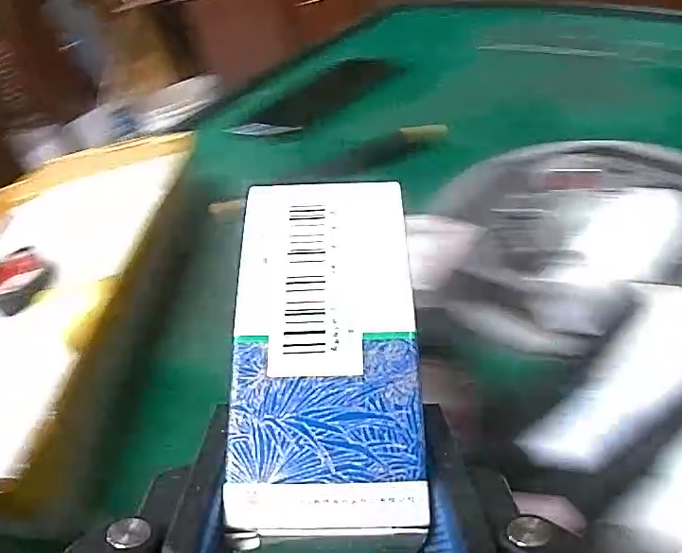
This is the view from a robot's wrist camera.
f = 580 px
How far back from the lens is the box at (327, 352)? Answer in a sentence.
Answer:
Measured from the camera, the box at (327, 352) is 104 mm away.
How far back from the lens is the point at (468, 513)? Answer in a sentence.
Answer:
From the viewpoint of this photo, the point at (468, 513) is 81 mm away.
How far does the camera sit from the point at (360, 250)? Answer in a sentence.
Answer:
Relative to the camera, the point at (360, 250) sits at a depth of 117 mm.
How far from the camera would you say the point at (665, 412) is? Answer in a sentence.
Answer:
In camera coordinates, the point at (665, 412) has a depth of 167 mm.
Tell me the distance from the camera to the point at (91, 464). Answer in a sentence.
Answer:
Seen from the camera, the point at (91, 464) lies at a depth of 229 mm.
how far between the point at (91, 464) and the box at (327, 352)
Answer in a sentence.
Answer:
distance from the point at (91, 464) to the box at (327, 352) is roughly 178 mm
Compute the depth of the point at (381, 337) in camera coordinates. Answer in a sentence.
Answer:
The camera is separated from the point at (381, 337) by 106 mm.
